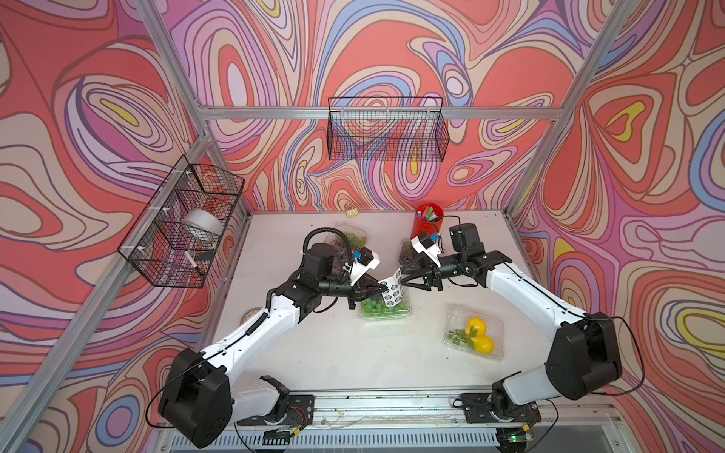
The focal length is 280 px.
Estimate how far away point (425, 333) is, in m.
0.892
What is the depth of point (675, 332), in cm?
59.8
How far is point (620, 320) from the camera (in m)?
0.438
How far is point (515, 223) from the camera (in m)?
1.243
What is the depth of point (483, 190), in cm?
118.9
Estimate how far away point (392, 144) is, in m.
1.030
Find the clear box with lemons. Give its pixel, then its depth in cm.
(465, 331), 85.1 cm
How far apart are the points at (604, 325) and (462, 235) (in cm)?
31.1
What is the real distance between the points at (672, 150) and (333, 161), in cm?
93.1
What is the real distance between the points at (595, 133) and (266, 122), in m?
1.020
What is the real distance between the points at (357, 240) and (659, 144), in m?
0.869
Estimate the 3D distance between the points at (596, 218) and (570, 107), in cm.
36.8
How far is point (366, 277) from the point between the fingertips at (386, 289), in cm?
7.1
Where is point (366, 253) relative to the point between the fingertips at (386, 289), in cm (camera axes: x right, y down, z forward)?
-5.2, -9.9, -9.0
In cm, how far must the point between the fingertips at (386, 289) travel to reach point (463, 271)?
19.5
